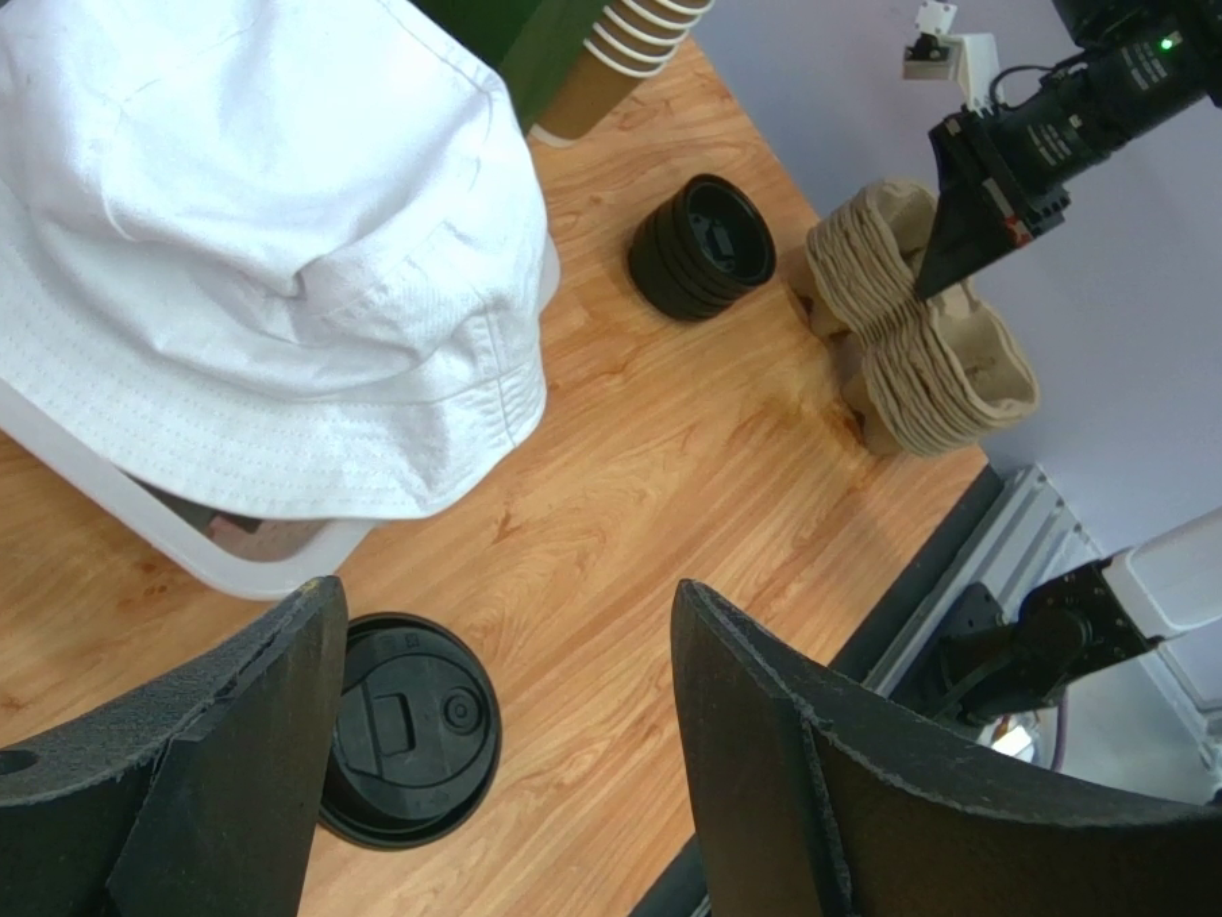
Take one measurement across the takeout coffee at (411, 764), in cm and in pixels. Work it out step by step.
Real size ≈ 8.4 cm
Edges: (398, 850), (434, 623)
Size in the image = √((434 − 398)² + (850 − 623)²) = 230 px
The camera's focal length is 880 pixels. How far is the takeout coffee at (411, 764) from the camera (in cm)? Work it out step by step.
Depth = focal length × real size / size in the image = 880 × 8.4 / 230 = 32.1 cm
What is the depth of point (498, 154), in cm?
30.3
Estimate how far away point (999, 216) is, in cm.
57.3
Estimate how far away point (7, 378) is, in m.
0.314
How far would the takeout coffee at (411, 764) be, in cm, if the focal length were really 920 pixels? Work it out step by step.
Depth = focal length × real size / size in the image = 920 × 8.4 / 230 = 33.6 cm
